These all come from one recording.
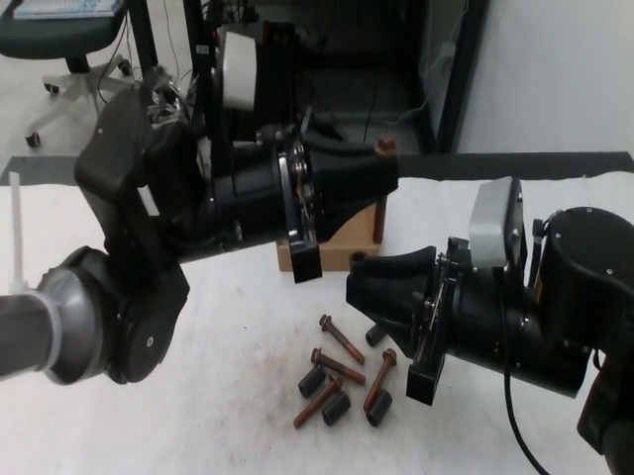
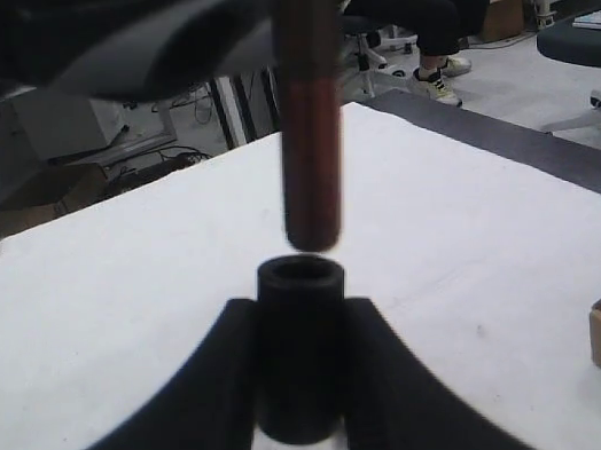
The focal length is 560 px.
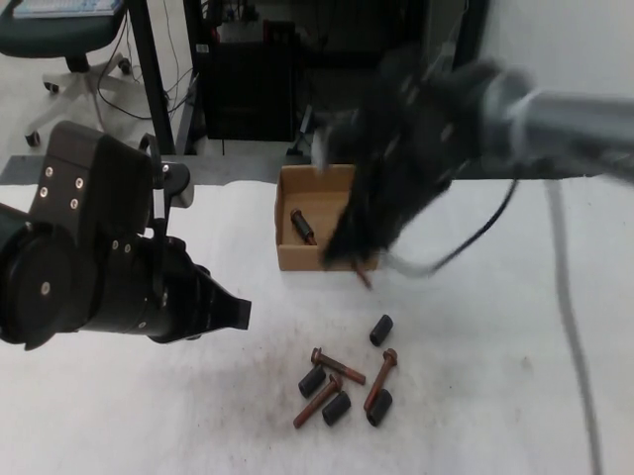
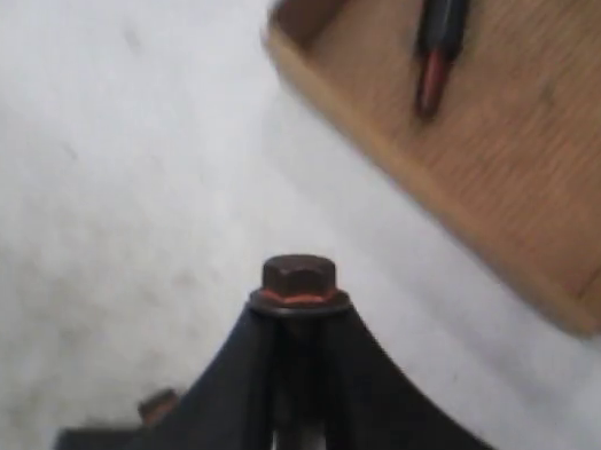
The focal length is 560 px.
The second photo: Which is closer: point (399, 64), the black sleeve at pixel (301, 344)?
the black sleeve at pixel (301, 344)
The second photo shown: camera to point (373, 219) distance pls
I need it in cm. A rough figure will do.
54 cm
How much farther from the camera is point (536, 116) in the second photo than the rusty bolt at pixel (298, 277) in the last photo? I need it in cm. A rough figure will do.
216 cm
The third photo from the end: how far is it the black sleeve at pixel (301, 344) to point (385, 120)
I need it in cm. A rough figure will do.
67 cm
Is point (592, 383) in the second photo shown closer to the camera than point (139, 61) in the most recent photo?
no
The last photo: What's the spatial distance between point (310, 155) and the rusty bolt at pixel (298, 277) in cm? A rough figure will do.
11 cm
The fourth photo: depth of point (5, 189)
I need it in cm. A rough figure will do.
21 cm
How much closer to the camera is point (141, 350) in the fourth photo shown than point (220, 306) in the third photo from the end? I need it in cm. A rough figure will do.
27 cm
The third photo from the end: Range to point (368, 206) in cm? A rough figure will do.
57 cm
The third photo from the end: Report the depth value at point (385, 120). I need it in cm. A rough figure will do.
74 cm
